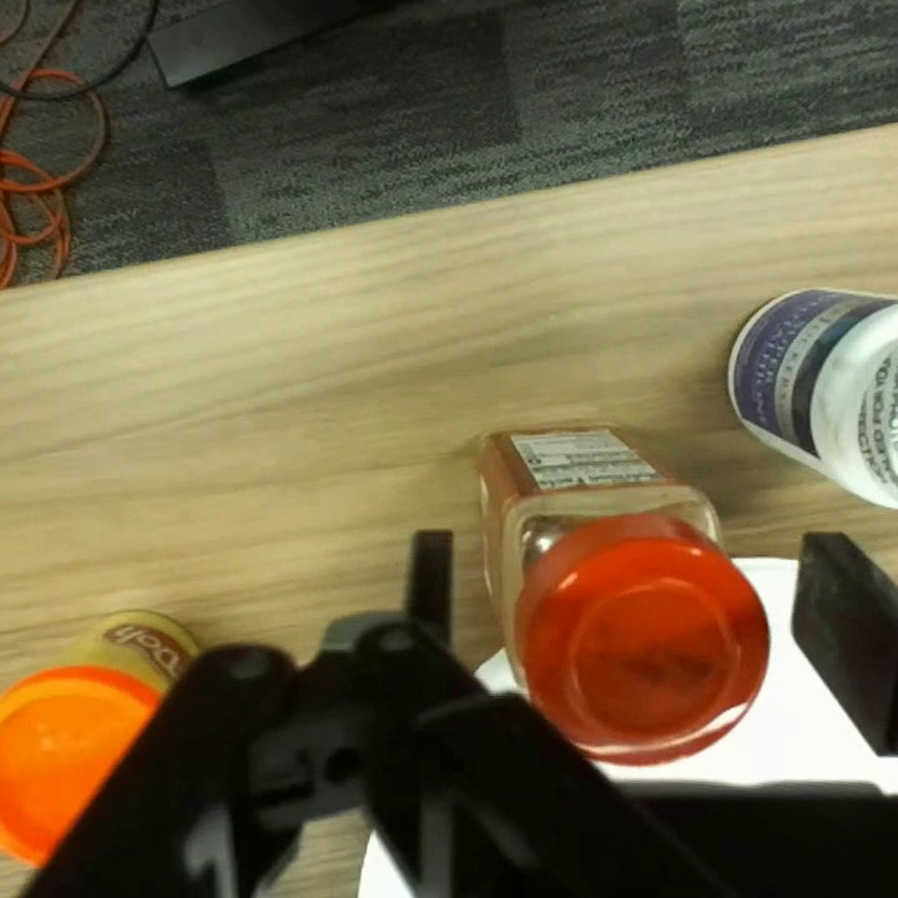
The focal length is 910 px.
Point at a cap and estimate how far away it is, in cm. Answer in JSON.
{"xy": [639, 613], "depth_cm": 15.3}
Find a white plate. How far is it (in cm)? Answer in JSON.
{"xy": [793, 740], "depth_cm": 28.4}
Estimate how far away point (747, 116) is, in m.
1.278
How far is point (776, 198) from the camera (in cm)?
24.7
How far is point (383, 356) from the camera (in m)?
0.249
